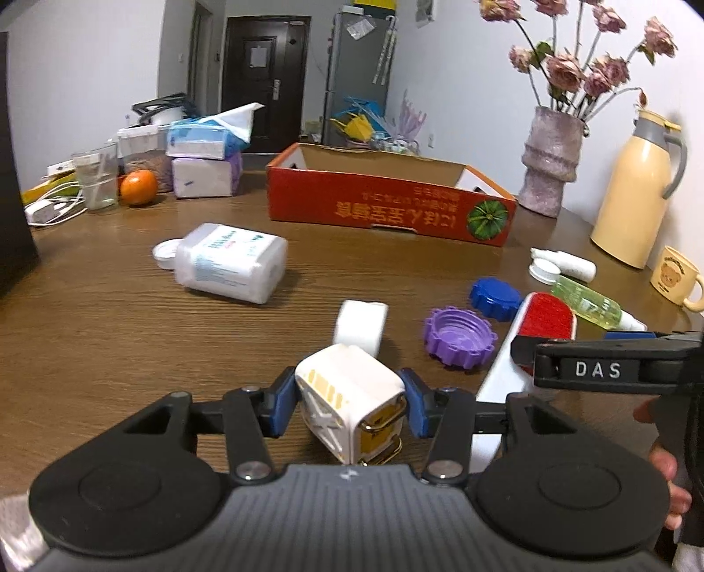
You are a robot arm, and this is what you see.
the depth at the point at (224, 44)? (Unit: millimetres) about 3310mm
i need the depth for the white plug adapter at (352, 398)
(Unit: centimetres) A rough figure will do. about 12cm
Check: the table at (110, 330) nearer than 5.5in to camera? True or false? false
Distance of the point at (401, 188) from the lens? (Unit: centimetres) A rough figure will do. about 38cm
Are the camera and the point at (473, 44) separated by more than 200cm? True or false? false
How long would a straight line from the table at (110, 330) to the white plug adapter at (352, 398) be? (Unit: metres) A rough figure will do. about 0.21m
